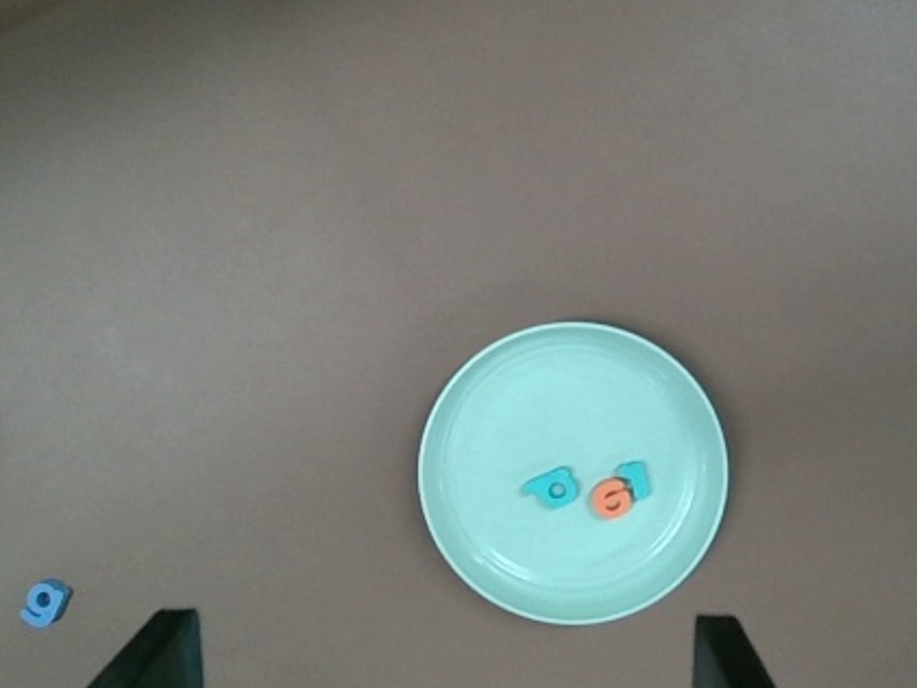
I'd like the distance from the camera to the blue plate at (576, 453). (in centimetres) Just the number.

56.3

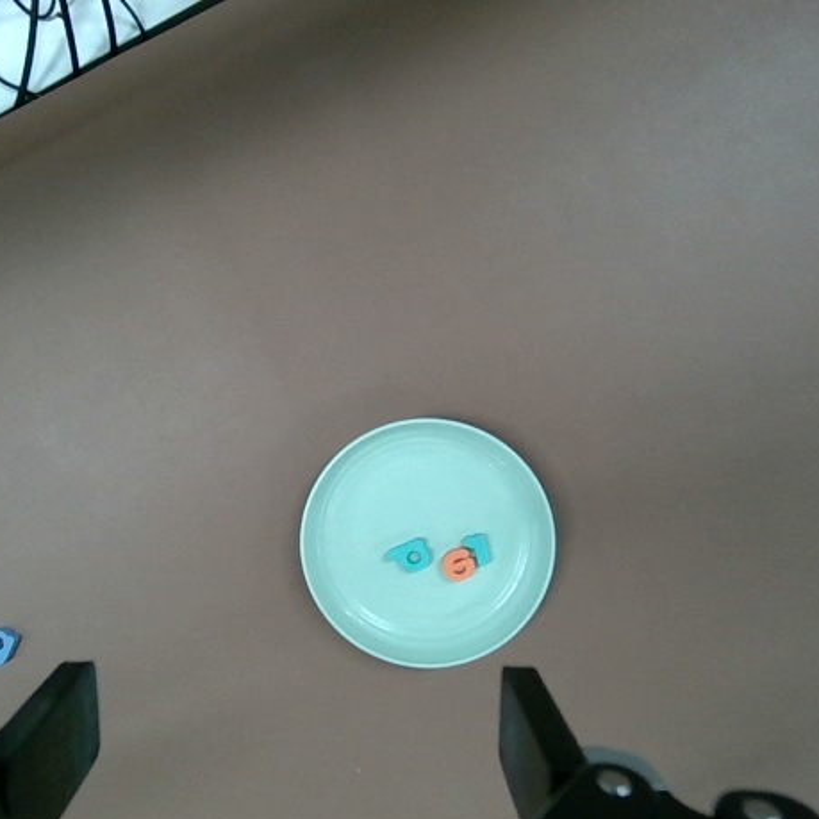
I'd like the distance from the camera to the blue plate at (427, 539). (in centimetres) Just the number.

56.2

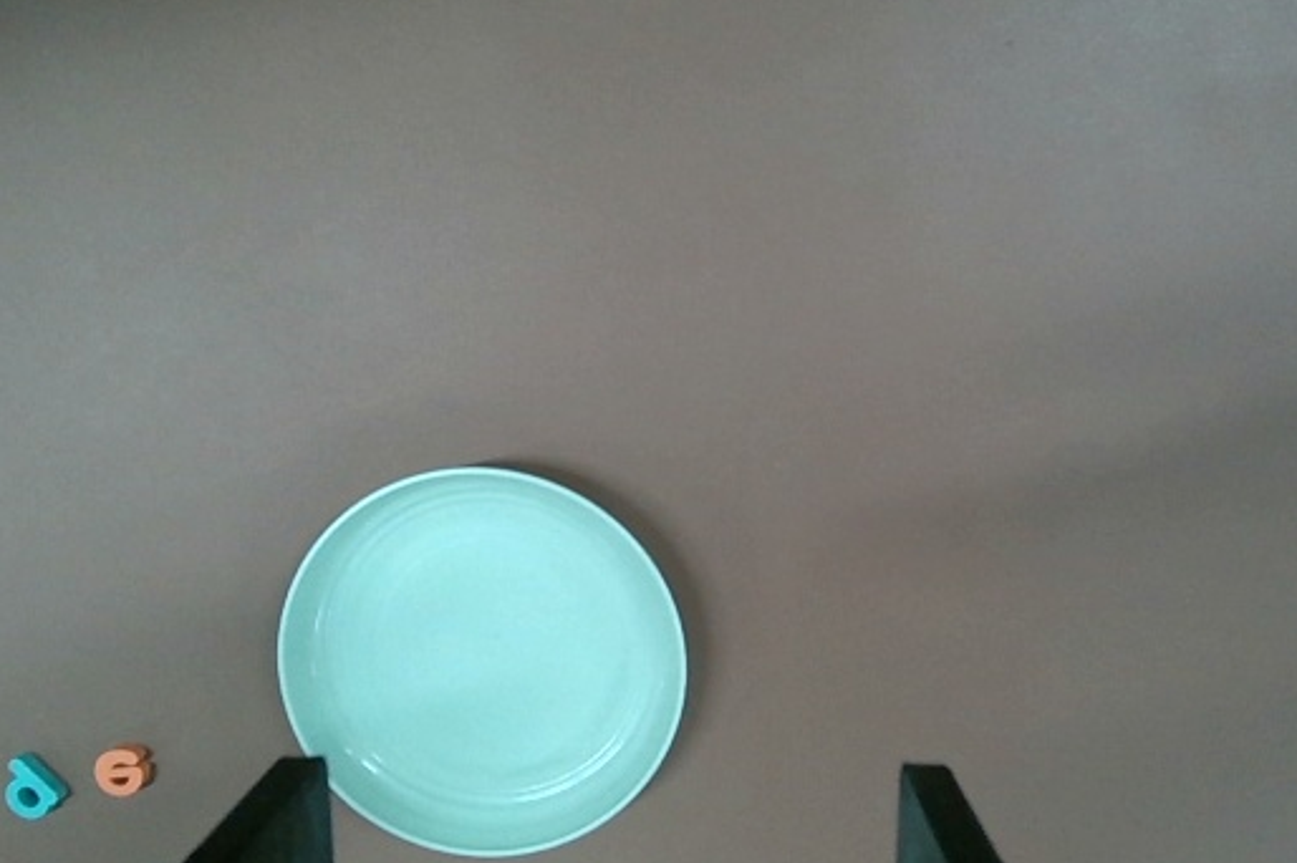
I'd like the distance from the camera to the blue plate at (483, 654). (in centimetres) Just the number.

49.5

